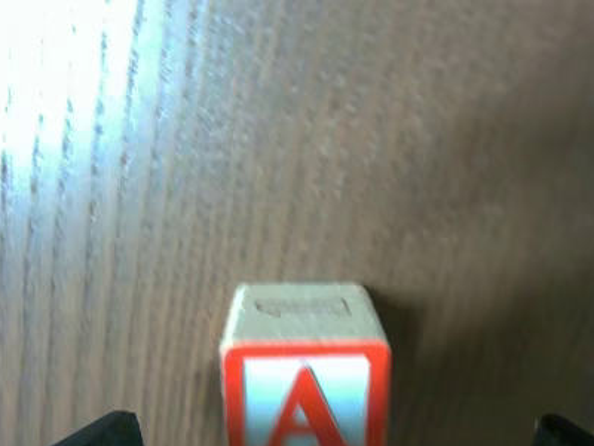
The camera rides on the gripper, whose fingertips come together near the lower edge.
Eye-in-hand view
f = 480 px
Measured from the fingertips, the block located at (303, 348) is 2.1 centimetres away.
